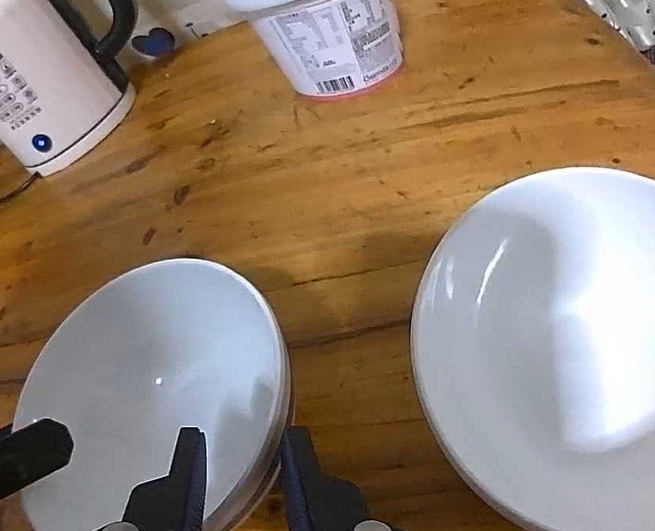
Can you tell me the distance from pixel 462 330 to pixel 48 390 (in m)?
0.152

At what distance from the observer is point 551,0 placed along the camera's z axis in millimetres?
332

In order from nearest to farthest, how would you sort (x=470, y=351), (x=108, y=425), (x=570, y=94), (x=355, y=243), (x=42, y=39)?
1. (x=470, y=351)
2. (x=108, y=425)
3. (x=355, y=243)
4. (x=570, y=94)
5. (x=42, y=39)

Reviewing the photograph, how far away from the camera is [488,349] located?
0.423 ft

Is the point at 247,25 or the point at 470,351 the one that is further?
the point at 247,25

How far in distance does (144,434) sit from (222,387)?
0.127 ft

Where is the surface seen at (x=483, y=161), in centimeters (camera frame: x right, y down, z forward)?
(8.4, -5.5, 24.0)

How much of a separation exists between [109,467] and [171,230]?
164 mm

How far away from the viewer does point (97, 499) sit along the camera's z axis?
0.459 ft

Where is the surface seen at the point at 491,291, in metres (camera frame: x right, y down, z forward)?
(0.049, 0.007, 0.136)

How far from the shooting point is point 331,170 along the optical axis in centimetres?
27.1

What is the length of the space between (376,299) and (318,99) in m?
0.176

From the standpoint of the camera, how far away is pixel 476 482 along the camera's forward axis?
97 mm

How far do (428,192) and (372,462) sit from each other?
0.443 feet

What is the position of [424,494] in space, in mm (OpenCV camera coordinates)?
(37, 78, 152)

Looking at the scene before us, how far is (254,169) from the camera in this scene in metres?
0.295

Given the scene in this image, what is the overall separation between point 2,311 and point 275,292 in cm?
23.1

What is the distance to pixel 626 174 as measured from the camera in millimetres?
132

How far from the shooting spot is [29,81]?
34.1 centimetres

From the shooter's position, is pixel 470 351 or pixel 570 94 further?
pixel 570 94

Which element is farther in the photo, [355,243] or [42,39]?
[42,39]

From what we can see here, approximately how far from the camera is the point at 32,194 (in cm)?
39.9

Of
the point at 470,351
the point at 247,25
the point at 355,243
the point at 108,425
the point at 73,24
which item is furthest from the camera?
the point at 247,25
